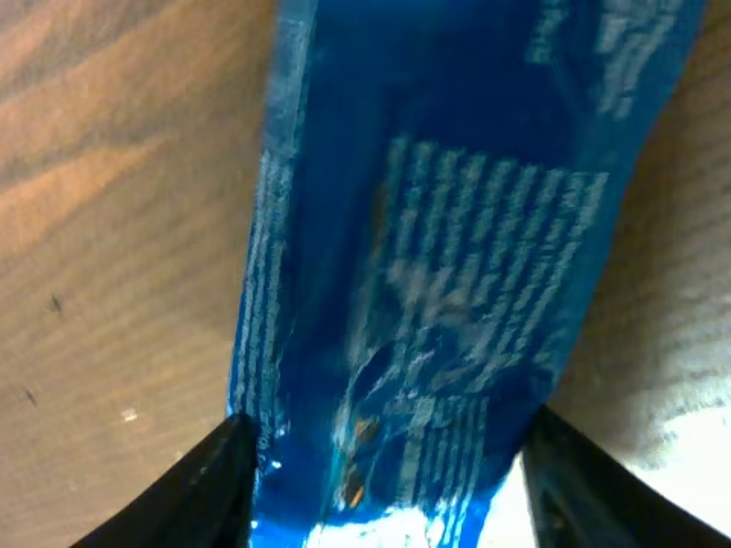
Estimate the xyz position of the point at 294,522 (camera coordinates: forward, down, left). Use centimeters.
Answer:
(8.7, 4.4, 1.2)

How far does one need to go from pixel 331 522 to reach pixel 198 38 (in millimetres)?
93

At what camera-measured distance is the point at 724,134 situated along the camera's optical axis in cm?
7.1

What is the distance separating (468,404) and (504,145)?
0.041m

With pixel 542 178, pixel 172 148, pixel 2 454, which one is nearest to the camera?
pixel 542 178

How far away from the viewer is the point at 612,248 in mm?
81

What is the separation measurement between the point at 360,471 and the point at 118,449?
3.72 inches

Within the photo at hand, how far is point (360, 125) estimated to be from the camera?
67 millimetres

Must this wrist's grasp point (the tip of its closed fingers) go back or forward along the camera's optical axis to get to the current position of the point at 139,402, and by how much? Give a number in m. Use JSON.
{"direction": "forward", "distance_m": 0.039}

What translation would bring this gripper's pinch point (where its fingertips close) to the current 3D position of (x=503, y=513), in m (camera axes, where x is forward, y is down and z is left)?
(0.010, 0.017, -0.028)

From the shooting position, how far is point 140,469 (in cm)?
14.2

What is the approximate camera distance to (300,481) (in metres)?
0.084

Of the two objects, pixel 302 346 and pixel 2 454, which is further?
pixel 2 454

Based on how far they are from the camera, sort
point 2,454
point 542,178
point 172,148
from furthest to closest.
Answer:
point 2,454
point 172,148
point 542,178

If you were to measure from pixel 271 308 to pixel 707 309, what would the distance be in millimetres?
71

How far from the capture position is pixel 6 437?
6.33 inches

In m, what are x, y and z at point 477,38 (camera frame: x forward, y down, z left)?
(0.062, -0.030, -0.014)

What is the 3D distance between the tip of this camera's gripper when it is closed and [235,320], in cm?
4.4

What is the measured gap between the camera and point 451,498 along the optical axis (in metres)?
0.086

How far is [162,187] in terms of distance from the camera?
0.109 metres

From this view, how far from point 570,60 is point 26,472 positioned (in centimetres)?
19.4

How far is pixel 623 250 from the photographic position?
81mm

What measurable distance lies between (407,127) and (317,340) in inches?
1.36

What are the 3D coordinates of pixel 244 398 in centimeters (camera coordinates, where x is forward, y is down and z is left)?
(8.5, 2.1, 2.1)

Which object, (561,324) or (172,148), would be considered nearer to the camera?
(561,324)

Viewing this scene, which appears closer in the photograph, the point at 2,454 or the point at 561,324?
the point at 561,324

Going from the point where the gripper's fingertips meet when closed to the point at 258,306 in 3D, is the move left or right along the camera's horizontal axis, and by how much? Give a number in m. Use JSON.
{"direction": "left", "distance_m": 0.019}
